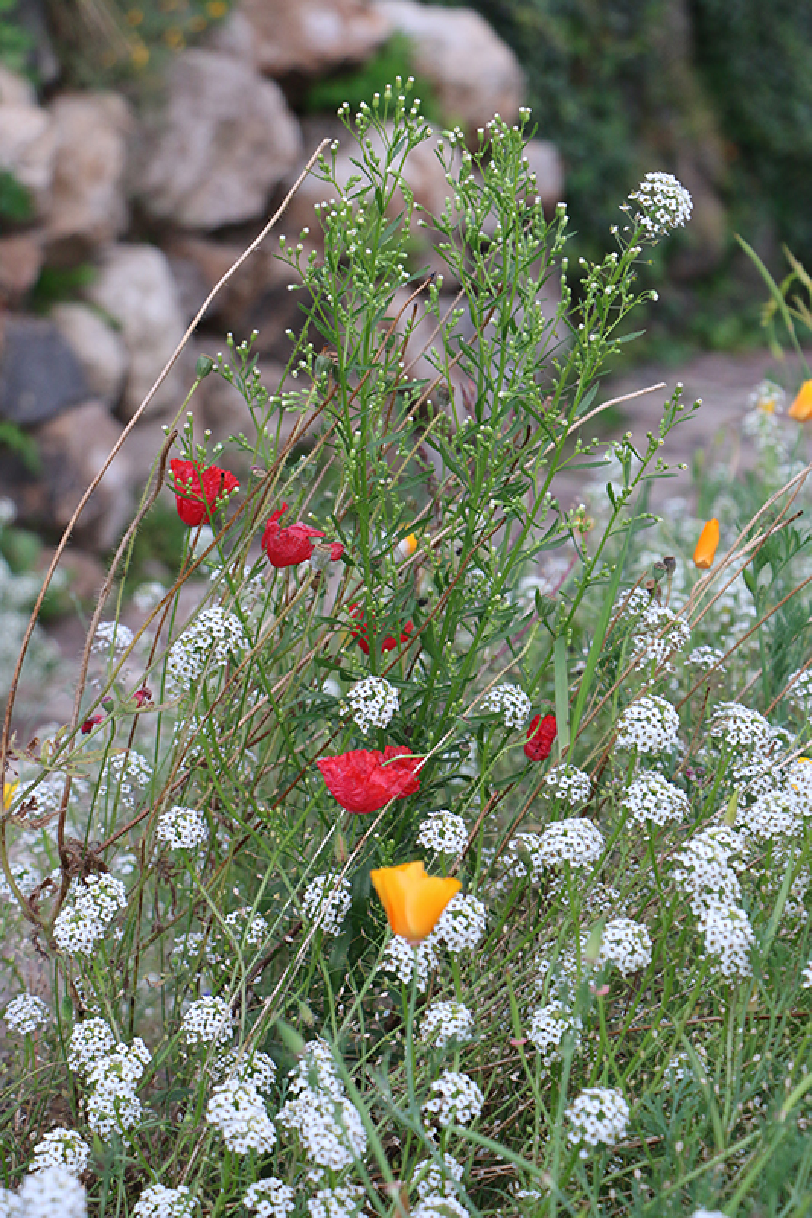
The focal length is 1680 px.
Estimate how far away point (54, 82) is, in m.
2.720
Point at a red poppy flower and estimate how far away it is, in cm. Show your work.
Position in the image: (370, 777)
Endpoints: (325, 781), (419, 771)
Span in pixels = sqrt((419 - 325)**2 + (781 - 771)**2) = 95 px
Real span ~ 4.6 cm
Distance = focal length * real span / span in pixels = 1680 * 4.6 / 95 = 81.3 cm
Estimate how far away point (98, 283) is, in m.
2.649
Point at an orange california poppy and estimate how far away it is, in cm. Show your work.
Position in the image: (413, 899)
Endpoints: (378, 870), (437, 920)
Span in pixels = sqrt((437 - 378)**2 + (920 - 870)**2) = 77 px
Real span ~ 3.4 cm
Distance = focal length * real span / span in pixels = 1680 * 3.4 / 77 = 74.2 cm
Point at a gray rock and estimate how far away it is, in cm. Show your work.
Position in the image: (217, 143)
Endpoints: (186, 227), (244, 64)
Span in pixels = sqrt((244 - 186)**2 + (227 - 64)**2) = 173 px
Real span ~ 30.1 cm
Distance = focal length * real span / span in pixels = 1680 * 30.1 / 173 = 292.3 cm
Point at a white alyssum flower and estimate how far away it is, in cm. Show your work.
Position in the image: (206, 647)
Endpoints: (172, 679), (236, 617)
Span in pixels = sqrt((236 - 172)**2 + (679 - 617)**2) = 89 px
Real span ~ 4.8 cm
Distance = focal length * real span / span in pixels = 1680 * 4.8 / 89 = 90.6 cm
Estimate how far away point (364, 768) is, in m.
0.823
